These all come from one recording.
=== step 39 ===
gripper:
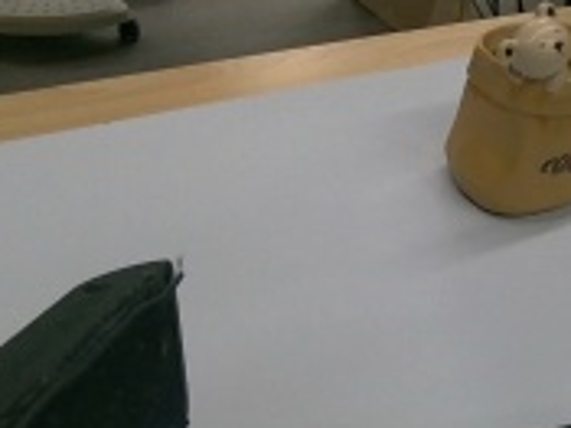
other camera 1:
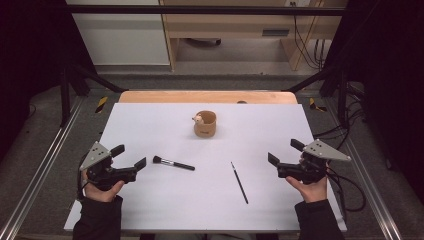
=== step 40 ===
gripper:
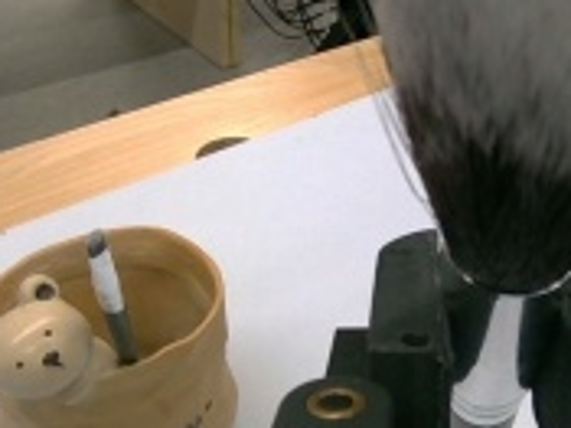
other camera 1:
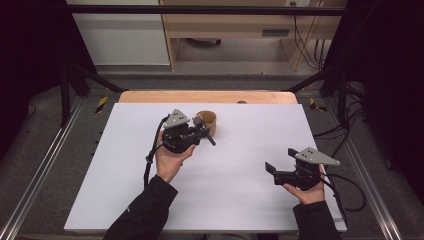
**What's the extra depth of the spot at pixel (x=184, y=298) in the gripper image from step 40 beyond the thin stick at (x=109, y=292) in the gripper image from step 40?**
0.10m

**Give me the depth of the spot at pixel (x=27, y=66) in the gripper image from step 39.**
1.87m

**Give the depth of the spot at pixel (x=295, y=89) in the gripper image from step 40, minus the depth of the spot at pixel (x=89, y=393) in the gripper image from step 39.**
0.47m

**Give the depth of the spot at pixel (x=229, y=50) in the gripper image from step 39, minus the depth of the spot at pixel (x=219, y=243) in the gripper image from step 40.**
1.58m

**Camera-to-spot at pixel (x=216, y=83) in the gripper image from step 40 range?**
1.75m

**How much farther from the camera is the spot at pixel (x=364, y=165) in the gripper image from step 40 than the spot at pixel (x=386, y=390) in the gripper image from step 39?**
0.17m

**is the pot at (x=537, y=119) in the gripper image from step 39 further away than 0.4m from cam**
No

